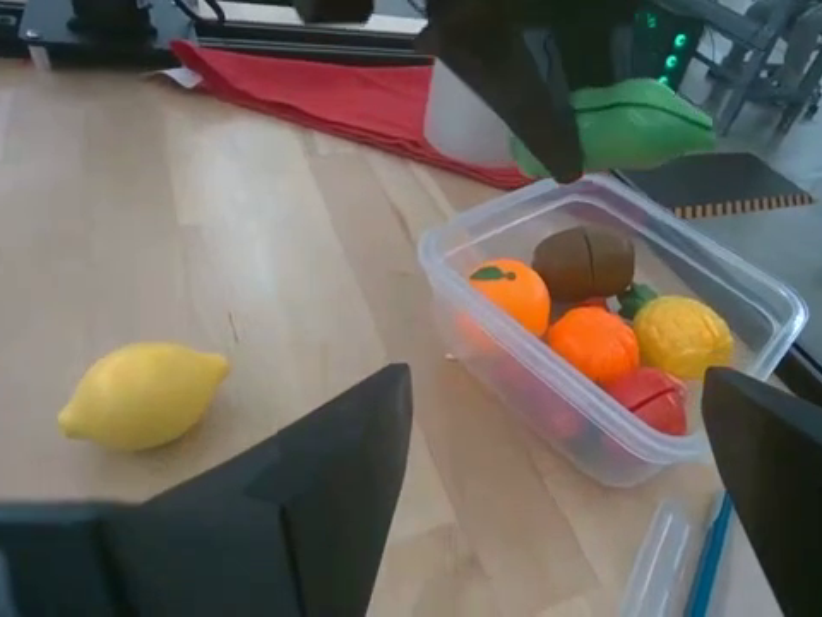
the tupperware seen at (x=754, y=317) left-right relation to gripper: right
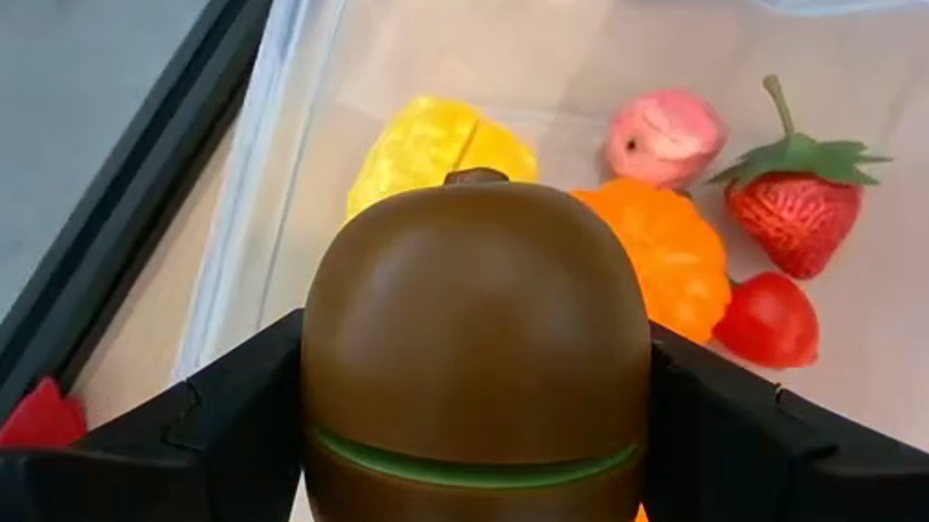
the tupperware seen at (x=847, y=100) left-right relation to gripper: right
